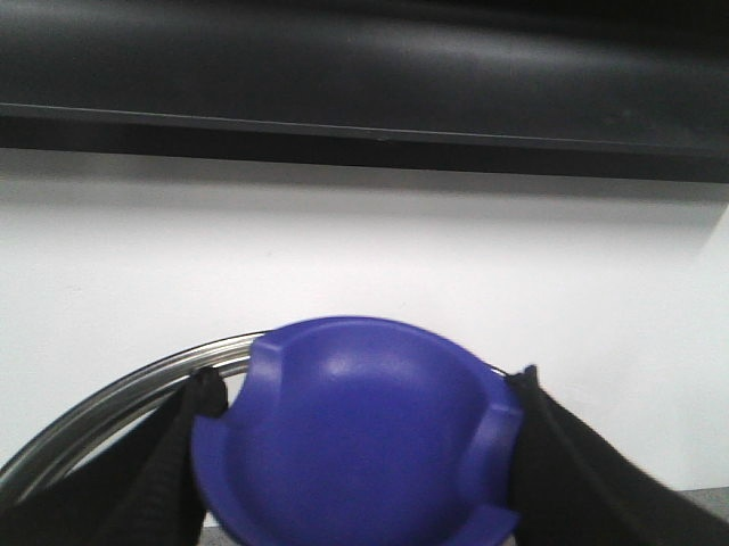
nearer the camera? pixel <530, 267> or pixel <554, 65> pixel <554, 65>
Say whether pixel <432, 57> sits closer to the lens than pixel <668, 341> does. yep
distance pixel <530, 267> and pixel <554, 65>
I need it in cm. About 15.2 cm apart.
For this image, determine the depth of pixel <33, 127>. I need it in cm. 28.3 cm from the camera.
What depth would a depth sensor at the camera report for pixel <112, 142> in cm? 29.4 cm, roughly.
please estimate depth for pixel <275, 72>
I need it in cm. Maybe 31.4 cm.
